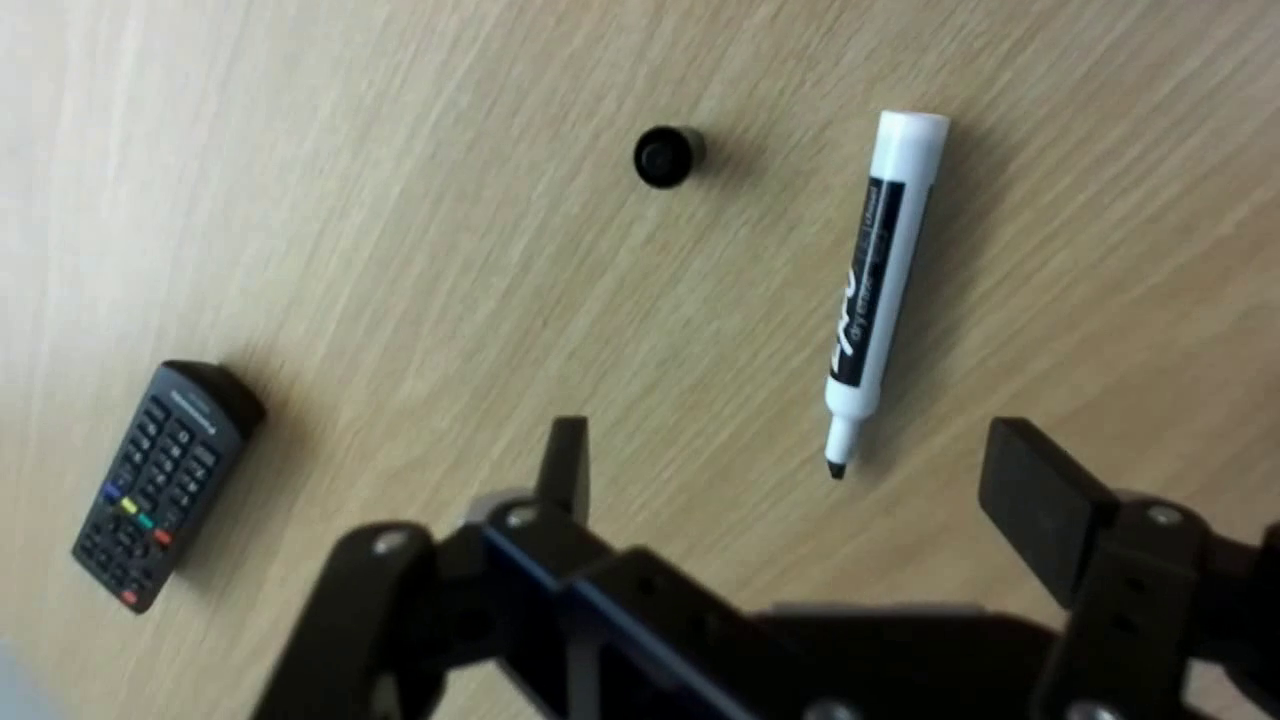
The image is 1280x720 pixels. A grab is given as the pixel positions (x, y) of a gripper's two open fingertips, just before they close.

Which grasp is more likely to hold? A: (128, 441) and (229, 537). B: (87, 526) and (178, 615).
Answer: A

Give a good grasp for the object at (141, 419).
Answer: [[128, 405], [259, 522]]

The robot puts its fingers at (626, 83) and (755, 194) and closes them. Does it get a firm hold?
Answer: Yes

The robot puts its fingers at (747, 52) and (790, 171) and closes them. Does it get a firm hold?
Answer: No

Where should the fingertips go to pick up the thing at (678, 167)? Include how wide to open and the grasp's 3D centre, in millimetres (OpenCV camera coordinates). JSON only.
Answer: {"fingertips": [[662, 88], [697, 214]], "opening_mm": 39, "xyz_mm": [11, -65, 229]}

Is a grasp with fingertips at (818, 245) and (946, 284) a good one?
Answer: Yes

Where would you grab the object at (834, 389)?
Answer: [[808, 297], [937, 320]]

